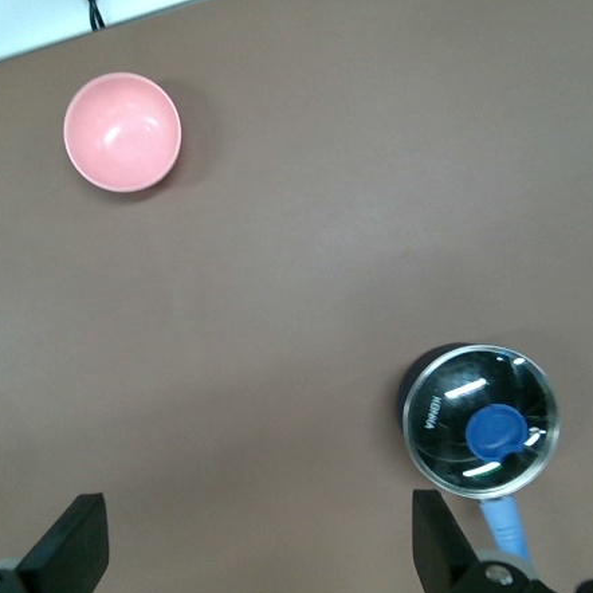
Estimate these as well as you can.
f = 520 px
How far into the scene is the pink plate, counting from the camera? Answer: 62.7 cm
the pink plate how wide Answer: 13.5 cm
